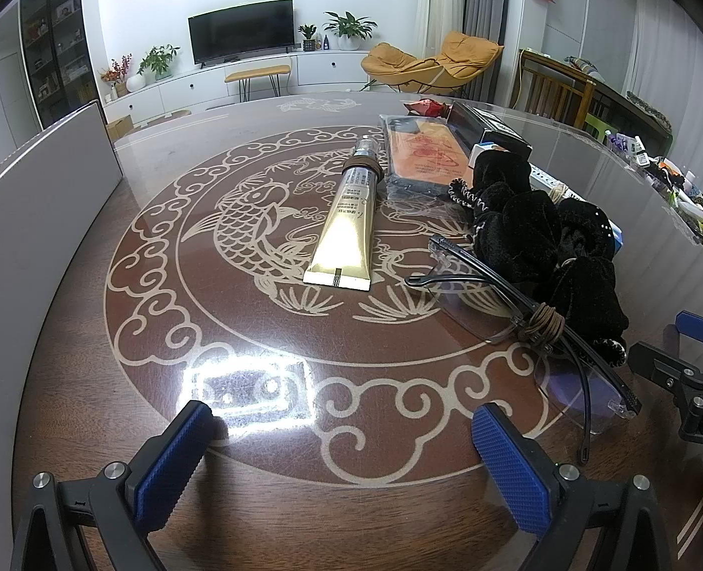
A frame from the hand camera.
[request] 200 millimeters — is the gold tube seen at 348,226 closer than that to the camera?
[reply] yes
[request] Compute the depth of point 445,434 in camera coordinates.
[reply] 107 millimeters
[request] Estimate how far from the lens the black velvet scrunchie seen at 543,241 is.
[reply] 122 millimeters
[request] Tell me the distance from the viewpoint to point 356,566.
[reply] 73 millimeters
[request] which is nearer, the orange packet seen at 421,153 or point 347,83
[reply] the orange packet seen at 421,153
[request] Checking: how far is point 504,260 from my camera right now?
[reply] 130 millimeters
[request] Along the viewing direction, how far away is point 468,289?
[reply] 158 millimeters
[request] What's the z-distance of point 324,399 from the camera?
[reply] 116 millimeters
